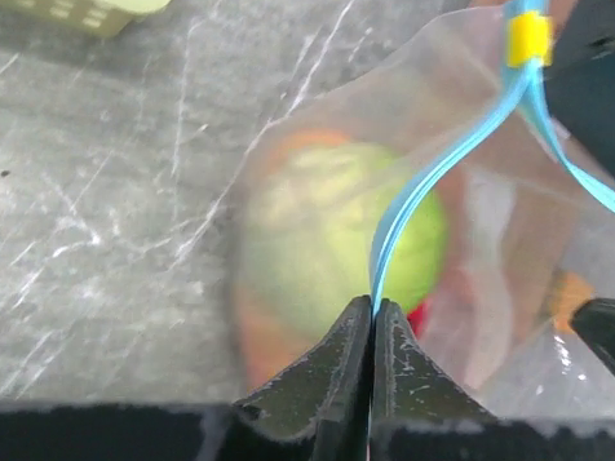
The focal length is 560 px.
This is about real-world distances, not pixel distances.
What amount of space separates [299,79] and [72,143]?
152mm

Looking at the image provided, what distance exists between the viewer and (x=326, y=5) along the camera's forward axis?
41.4 cm

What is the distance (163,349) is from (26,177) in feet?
0.39

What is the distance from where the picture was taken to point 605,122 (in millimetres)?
165

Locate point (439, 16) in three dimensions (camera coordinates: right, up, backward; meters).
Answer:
(0.114, 0.184, -0.469)

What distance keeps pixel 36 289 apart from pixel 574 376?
488 mm

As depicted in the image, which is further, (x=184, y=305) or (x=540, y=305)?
(x=540, y=305)

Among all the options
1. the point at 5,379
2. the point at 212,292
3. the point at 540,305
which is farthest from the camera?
the point at 540,305

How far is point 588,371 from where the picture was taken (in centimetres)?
55.1

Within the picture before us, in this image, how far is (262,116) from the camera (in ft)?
1.26

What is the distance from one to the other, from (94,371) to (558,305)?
40.8 cm

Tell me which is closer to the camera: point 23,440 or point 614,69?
point 23,440

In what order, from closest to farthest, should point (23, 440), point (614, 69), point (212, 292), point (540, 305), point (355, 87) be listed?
point (23, 440), point (614, 69), point (212, 292), point (355, 87), point (540, 305)

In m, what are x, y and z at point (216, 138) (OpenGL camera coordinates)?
(-0.056, 0.058, -0.370)

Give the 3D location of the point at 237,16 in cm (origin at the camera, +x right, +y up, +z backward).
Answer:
(-4.4, 14.0, -38.0)

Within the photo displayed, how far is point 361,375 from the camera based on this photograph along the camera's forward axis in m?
0.10

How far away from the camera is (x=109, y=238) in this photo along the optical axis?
1.105ft

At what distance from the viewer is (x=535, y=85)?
0.482 feet

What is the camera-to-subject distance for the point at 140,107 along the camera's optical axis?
348 mm

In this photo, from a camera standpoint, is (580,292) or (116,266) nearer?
(116,266)

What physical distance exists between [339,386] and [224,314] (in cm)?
28.7

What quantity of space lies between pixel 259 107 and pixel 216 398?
0.19 m

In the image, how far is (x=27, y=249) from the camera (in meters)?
0.32
